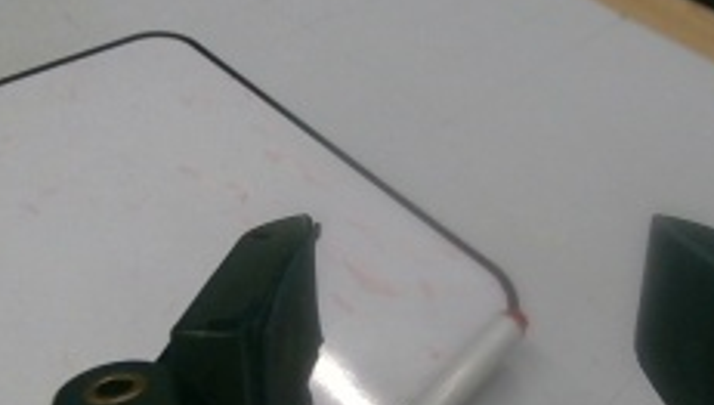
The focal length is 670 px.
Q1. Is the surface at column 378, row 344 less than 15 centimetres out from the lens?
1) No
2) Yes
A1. 1) No

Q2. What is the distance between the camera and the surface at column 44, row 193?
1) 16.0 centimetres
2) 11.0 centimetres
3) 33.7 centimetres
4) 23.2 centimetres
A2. 4) 23.2 centimetres

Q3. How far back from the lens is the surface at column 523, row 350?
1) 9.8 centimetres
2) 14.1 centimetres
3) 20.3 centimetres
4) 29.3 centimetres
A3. 3) 20.3 centimetres

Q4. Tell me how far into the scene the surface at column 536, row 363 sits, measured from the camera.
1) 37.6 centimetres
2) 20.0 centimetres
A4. 2) 20.0 centimetres

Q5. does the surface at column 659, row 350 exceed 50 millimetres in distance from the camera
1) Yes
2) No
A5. 1) Yes

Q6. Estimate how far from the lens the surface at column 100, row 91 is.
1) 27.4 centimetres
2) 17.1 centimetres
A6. 1) 27.4 centimetres

